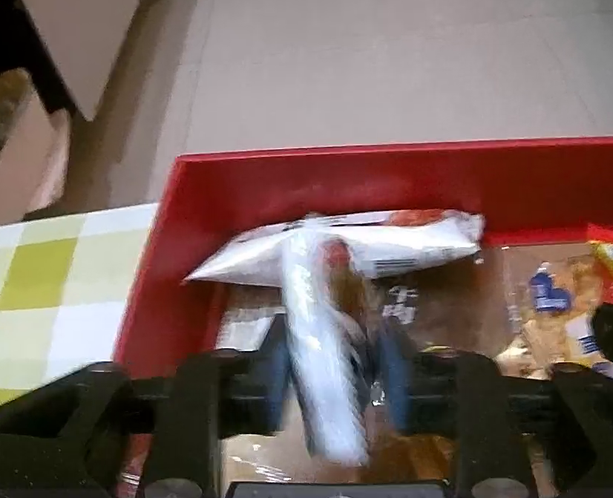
- Tell me by how much the checked cloth at (21, 285) is farther from the camera than the red tray at (490, 174). Use cm. Number only.
= 8
- What's the depth of the slim white wrapper at (323, 345) in this frame, in cm? Number only.
= 12
- Say how far the checked cloth at (21, 285) is from the slim white wrapper at (323, 345). Use cm. Number only.
= 30
- Find the real distance, not the image one, between the red tray at (490, 174) and the white pillow bag at (422, 240). Use cm. Number only.
= 6
- what is distance of the white pillow bag at (422, 240) to the camera
Use cm. Number only.
= 23
- What depth does the camera see point (310, 8) at, in cm? Number only.
= 99
- I need to know which of point (211, 346) and point (261, 404) is farther from the camera.
= point (211, 346)
